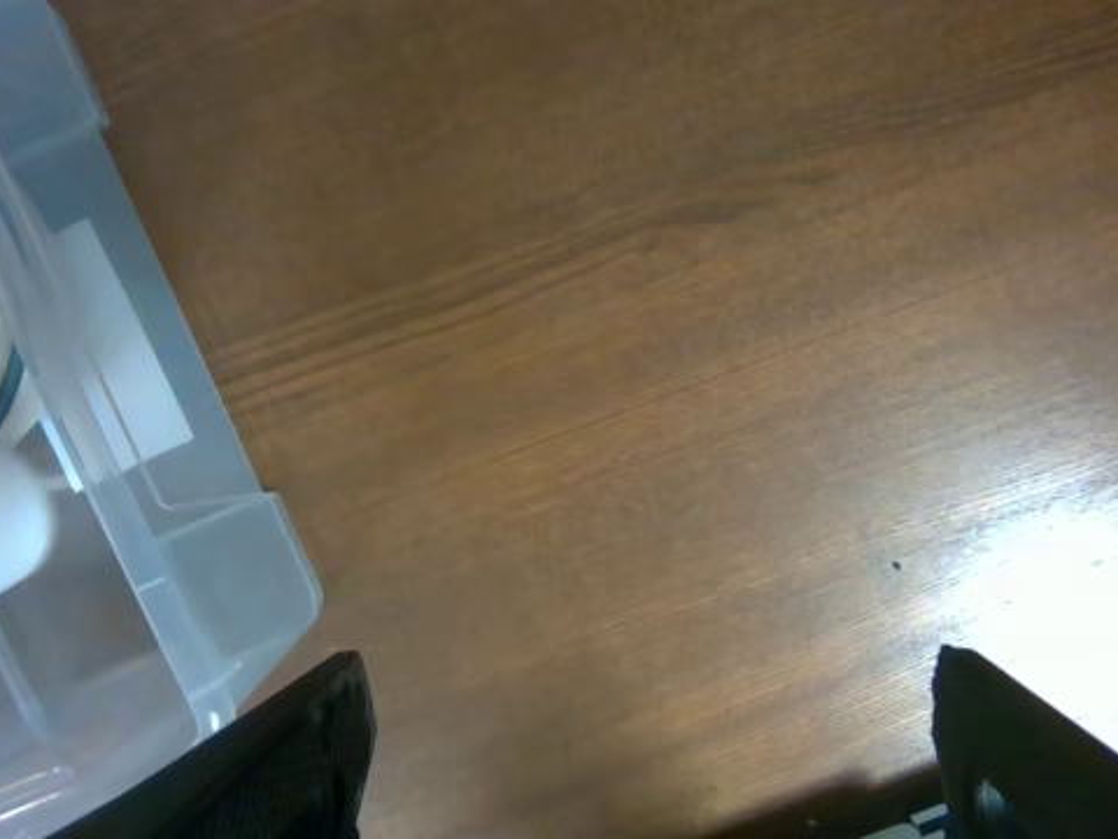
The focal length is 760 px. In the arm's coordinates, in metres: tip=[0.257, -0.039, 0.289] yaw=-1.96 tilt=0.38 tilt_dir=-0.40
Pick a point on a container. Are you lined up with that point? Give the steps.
Container: pixel (71, 686)
Going straight down, the gripper lands at: (638, 455)
Gap right in the image ≈ -0.305 m
Gap up in the image ≈ -0.125 m
Image right, in the arm's axes = (cos(yaw), sin(yaw)) = (cos(-1.96), sin(-1.96)) = (-0.379, -0.925)
Image up, in the arm's axes = (-sin(yaw), cos(yaw)) = (0.925, -0.379)
Move = gap right × image right + gap up × image up = -0.305 × (-0.379, -0.925) + (-0.125) × (0.925, -0.379) = (0.000, 0.330) m
New position = tip + move = (0.257, -0.039) + (0.000, 0.330) = (0.257, 0.291) m
Distance to move = √(0.000² + 0.330²) = 0.330 m
Lined up (within 0.02 m)? 0.330 ≥ 0.02, so no
